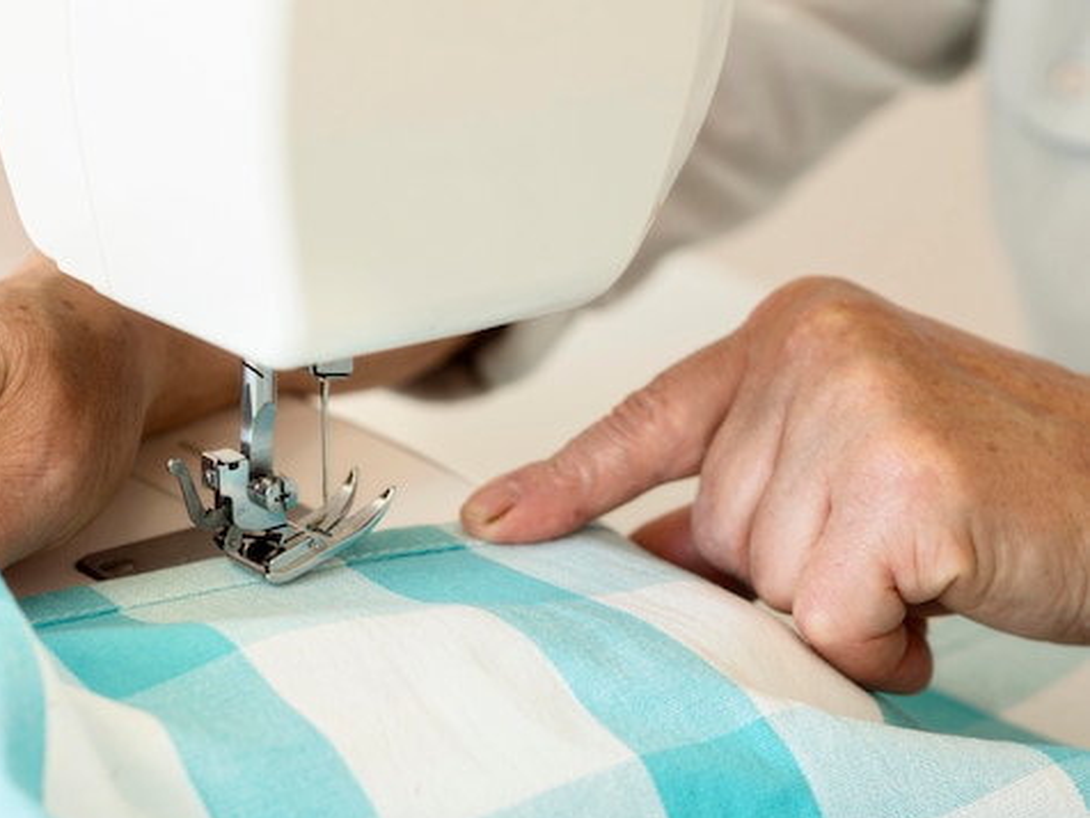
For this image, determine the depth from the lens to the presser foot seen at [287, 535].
0.446 m
